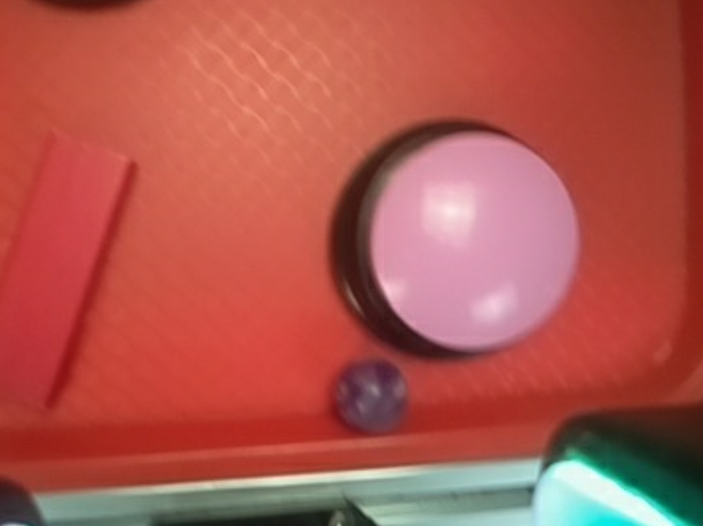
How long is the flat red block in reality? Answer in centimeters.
roughly 9.1 cm
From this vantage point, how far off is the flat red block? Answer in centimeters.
roughly 21.6 cm
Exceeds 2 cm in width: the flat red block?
yes
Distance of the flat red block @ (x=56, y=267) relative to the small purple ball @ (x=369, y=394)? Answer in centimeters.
roughly 11.3 cm
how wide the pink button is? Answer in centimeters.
roughly 7.2 cm
